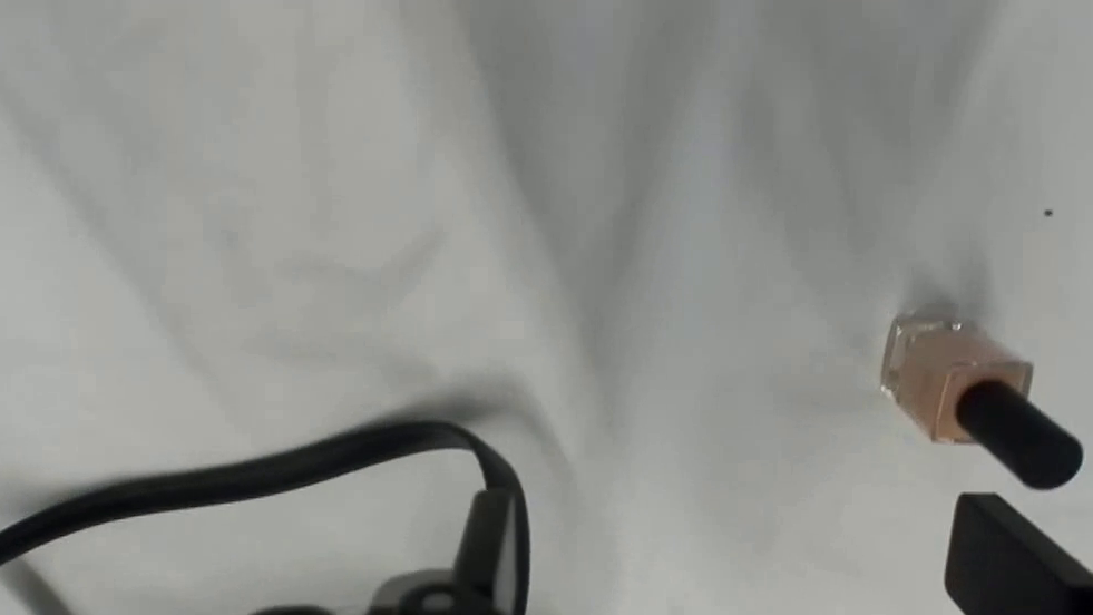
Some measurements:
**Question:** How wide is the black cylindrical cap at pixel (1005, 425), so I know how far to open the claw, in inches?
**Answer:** ~0.7 in.

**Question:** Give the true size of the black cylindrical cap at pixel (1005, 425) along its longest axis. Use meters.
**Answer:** ~0.038 m.

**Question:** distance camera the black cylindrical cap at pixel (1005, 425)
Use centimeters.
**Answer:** ~22.2 cm.

